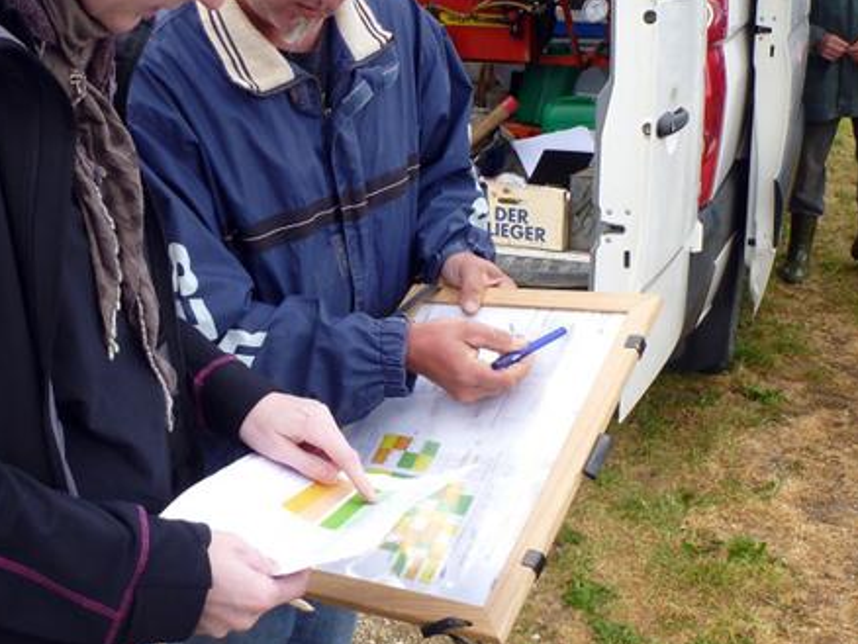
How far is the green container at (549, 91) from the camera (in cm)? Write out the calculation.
Opposite edges: (541, 65), (541, 129)
Real size ≈ 28.0 cm
Size in pixels = 129 − 65 = 64 px
Focal length ≈ 1170 px
Depth = focal length × real size ÷ size in pixels = 1170 × 28.0 ÷ 64 = 511.9 cm
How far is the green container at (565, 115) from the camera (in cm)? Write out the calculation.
Opposite edges: (540, 114), (596, 111)
Real size ≈ 22.9 cm
Size in pixels = √((596 − 540)² + (114 − 111)²) = 56 px
Depth = focal length × real size ÷ size in pixels = 1170 × 22.9 ÷ 56 = 478.4 cm
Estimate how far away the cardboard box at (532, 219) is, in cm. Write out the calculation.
Opposite edges: (489, 214), (567, 214)
Real size ≈ 24.7 cm
Size in pixels = 567 − 489 = 78 px
Depth = focal length × real size ÷ size in pixels = 1170 × 24.7 ÷ 78 = 370.5 cm
